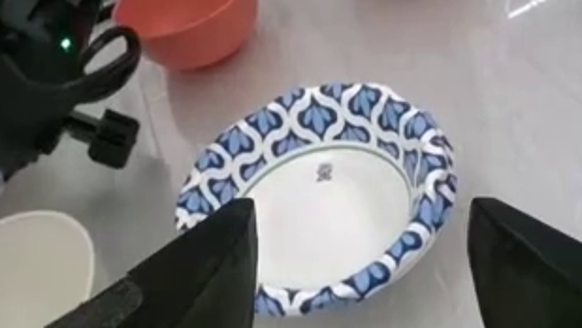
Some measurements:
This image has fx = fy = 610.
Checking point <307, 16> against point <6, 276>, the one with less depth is point <6, 276>.
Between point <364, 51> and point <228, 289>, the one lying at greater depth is point <364, 51>.
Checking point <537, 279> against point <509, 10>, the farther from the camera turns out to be point <509, 10>.
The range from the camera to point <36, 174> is 0.573 metres.
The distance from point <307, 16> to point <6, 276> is 0.355 metres.
